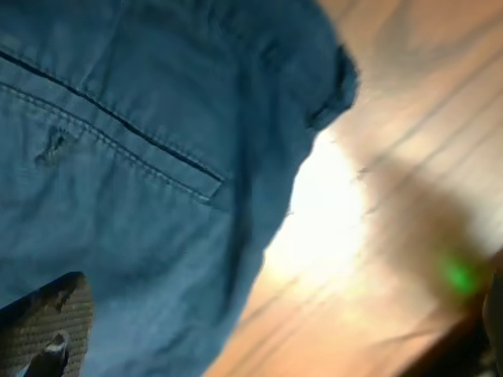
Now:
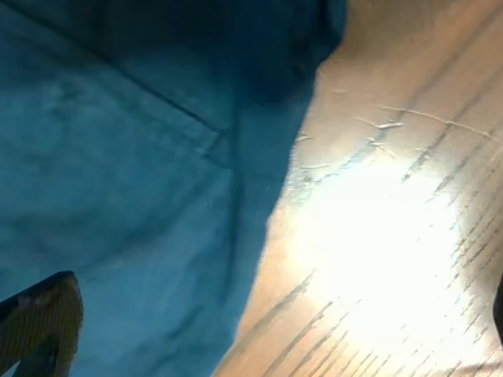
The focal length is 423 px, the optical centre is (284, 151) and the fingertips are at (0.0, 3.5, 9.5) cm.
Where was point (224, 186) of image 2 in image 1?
[223, 228]
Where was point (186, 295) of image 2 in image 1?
[177, 320]
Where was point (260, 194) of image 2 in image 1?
[263, 239]
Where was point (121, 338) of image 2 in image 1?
[111, 357]
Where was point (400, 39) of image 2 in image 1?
[391, 97]
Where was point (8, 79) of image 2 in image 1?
out of view
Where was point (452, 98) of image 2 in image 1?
[424, 146]
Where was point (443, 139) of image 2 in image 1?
[410, 179]
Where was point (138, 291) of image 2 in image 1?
[130, 322]
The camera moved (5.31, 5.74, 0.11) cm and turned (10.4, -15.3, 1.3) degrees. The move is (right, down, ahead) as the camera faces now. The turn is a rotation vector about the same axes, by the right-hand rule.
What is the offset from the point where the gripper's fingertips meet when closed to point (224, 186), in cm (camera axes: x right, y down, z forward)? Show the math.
Match in image 1: (223, 228)
Lens distortion: small
Corrected for the turn = (223, 228) rotated by (-10.4, 15.3, -1.3) degrees = (340, 311)
Shift in y = 311 - 186 = 125 px
Pixels from centre = 311 - 151 = 160 px
Depth = (focal length × move down - pixels from centre × move ahead) / shift = (423 × 5.74 - 160 × 0.11) / 125 = (2428.02 - 17.6) / 125 = 2410.42 / 125 = 19.3 cm
Right of the camera = (x - centre x) × depth / focal length = (224 - 284) × 19.3 / 423 = -2.7 cm
Down from the camera = (y - centre y) × depth / focal length = (186 - 151) × 19.3 / 423 = 1.6 cm
From the fingertips = (right, down, depth) - fingertips = (-2.7, 1.6, 19.3) - (0.0, 3.5, 9.5) = (-2.7, -1.9, 9.8) cm
If I closed now, would that point be between the fingertips? no
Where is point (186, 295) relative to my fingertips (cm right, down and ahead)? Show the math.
Match in image 1: (177, 320)
Lens distortion: small
Corrected for the turn = (177, 320) rotated by (-10.4, 15.3, -1.3) degrees = (293, 412)
Shift in y = 412 - 295 = 117 px
Pixels from centre = 412 - 151 = 261 px
Depth = (focal length × move down - pixels from centre × move ahead) / shift = (423 × 5.74 - 261 × 0.11) / 117 = (2428.02 - 28.71) / 117 = 2399.31 / 117 = 20.5 cm
Right of the camera = (x - centre x) × depth / focal length = (186 - 284) × 20.5 / 423 = -4.7 cm
Down from the camera = (y - centre y) × depth / focal length = (295 - 151) × 20.5 / 423 = 7.0 cm
From the fingertips = (right, down, depth) - fingertips = (-4.7, 7.0, 20.5) - (0.0, 3.5, 9.5) = (-4.7, 3.5, 11.0) cm
If I closed now, would that point be between the fingertips? no
